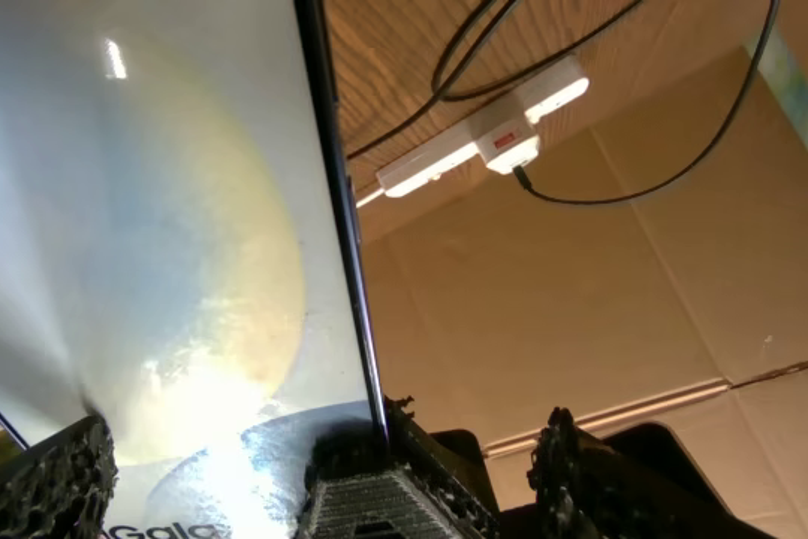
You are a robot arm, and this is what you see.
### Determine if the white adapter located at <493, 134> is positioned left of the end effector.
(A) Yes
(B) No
B

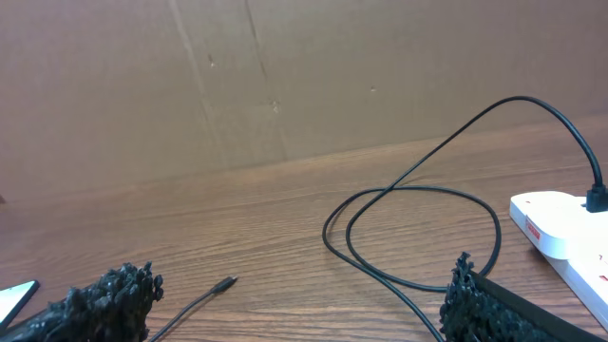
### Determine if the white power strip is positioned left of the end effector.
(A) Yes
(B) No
B

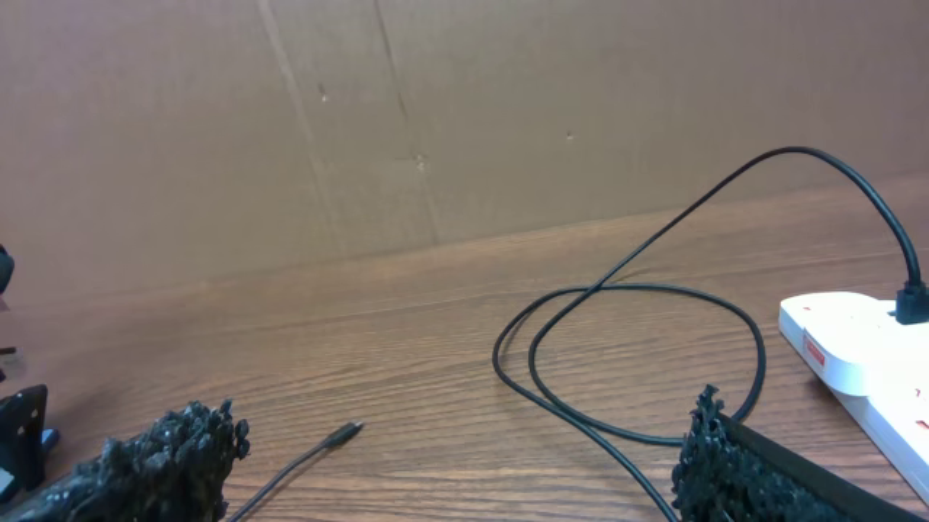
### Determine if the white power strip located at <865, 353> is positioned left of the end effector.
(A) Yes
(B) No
B

